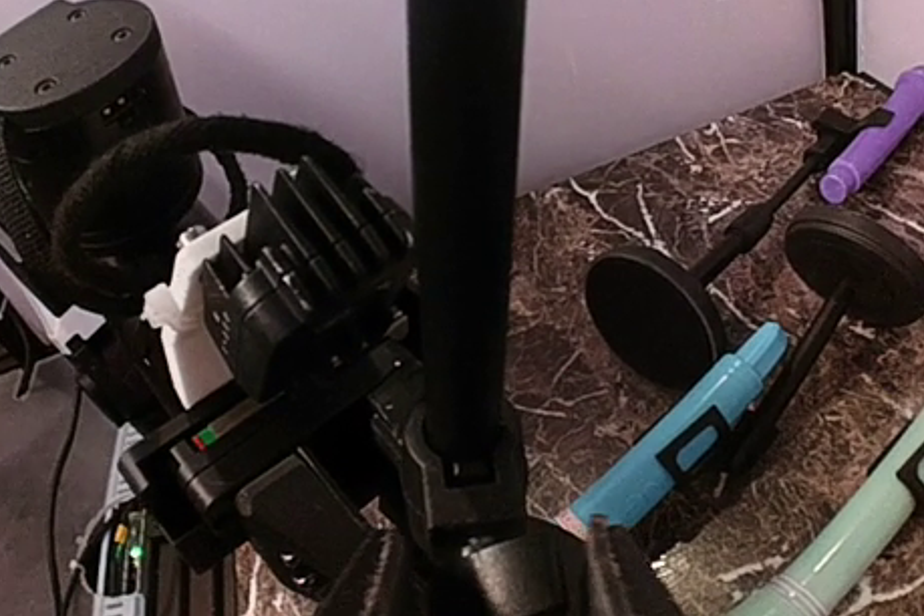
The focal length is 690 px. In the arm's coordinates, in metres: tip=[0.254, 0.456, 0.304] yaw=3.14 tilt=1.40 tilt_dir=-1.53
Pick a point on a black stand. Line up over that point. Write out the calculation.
Black stand: pixel (655, 311)
Where the gripper would land: (498, 556)
Gap right in the picture ~ 0.049 m
Gap up in the picture ~ 0.256 m
Picture right, in the arm's axes = (cos(yaw), sin(yaw)) = (cos(3.14), sin(3.14)) = (-1.000, 0.002)
Picture up, in the arm's axes = (-sin(yaw), cos(yaw)) = (-0.002, -1.000)
Move = gap right * picture right + gap up * picture up = 0.049 * (-1.000, 0.002) + 0.256 * (-0.002, -1.000) = (-0.050, -0.256) m
Goal = tip + move = (0.254, 0.456) + (-0.050, -0.256) = (0.204, 0.200) m
Distance to move = sqrt((-0.050)**2 + (-0.256)**2) = 0.261 m
Lined up to begin with (within 0.02 m)? 0.261 >= 0.02, so no
